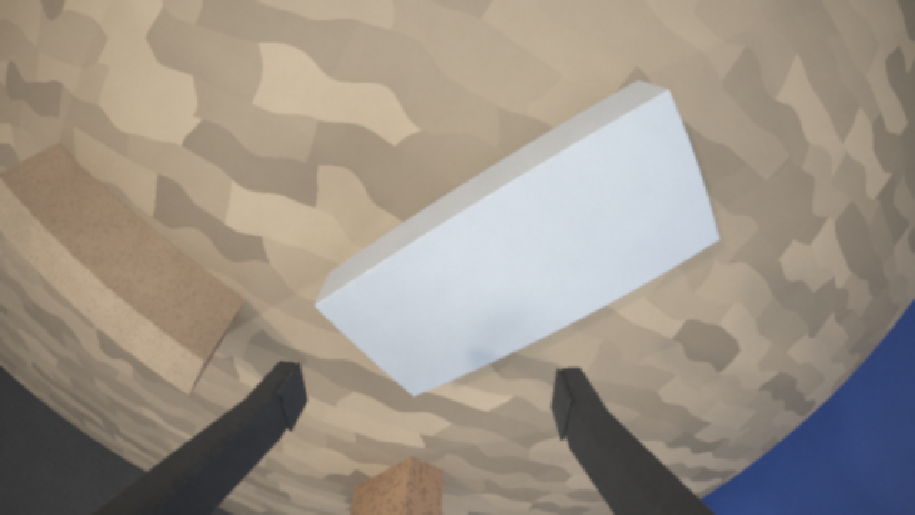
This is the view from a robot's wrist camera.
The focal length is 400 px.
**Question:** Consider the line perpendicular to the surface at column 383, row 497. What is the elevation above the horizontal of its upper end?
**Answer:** ~0°

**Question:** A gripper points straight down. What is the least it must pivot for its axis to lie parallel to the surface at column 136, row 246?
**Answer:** ~0°

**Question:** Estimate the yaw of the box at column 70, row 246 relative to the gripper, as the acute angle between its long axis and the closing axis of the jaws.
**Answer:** ~42°

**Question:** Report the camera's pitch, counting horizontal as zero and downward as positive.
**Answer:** ~59°

